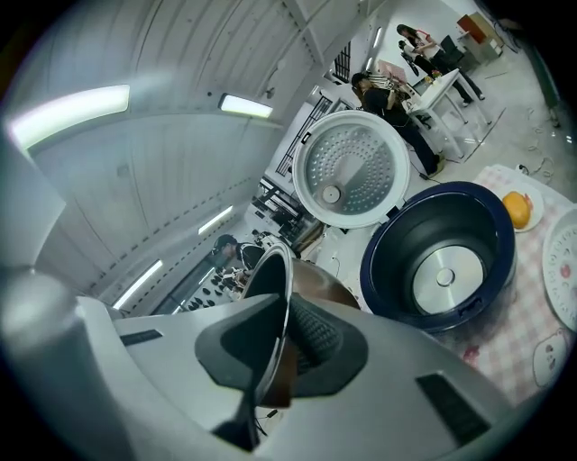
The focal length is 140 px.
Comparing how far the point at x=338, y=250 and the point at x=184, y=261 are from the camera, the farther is the point at x=184, y=261.
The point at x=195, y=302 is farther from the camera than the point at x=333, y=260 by 0.8 meters.
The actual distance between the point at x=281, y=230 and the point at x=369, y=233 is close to 4.0 meters.
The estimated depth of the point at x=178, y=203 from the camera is 2.1 meters.
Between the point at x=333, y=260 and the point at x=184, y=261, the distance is 4.2 meters.
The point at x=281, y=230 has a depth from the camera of 5.6 meters.
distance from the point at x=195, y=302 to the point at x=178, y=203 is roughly 2.9 meters
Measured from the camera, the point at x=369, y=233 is 1.9 meters away.
